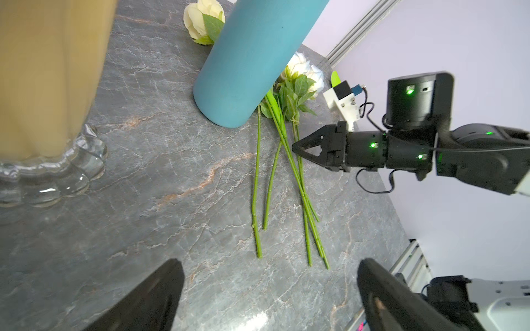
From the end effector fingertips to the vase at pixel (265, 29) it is 20.7 centimetres.
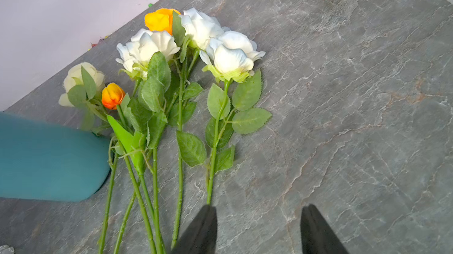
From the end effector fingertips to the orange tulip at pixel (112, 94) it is 33.7 centimetres.
